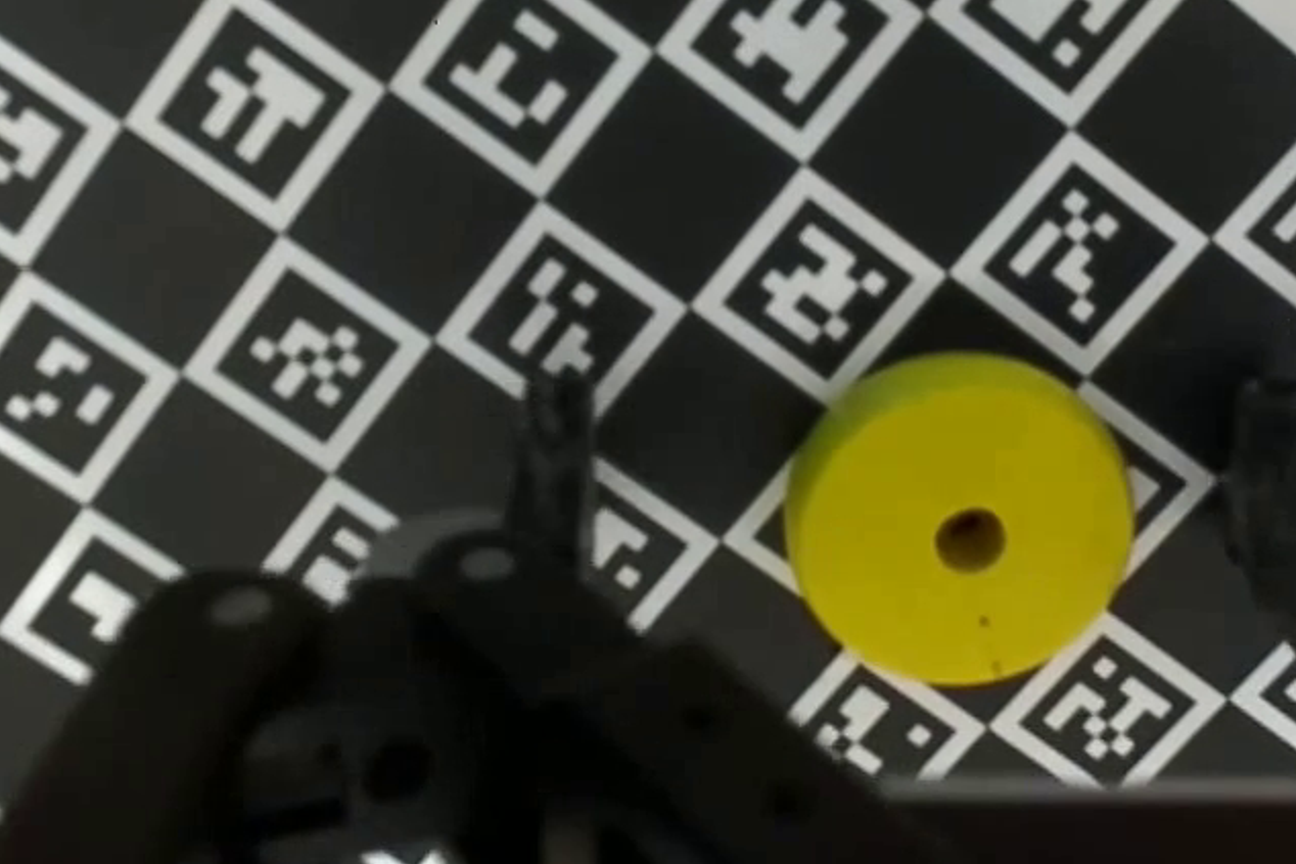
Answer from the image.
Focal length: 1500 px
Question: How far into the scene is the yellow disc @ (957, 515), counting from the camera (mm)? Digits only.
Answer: 164

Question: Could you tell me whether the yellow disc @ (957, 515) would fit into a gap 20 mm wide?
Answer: no

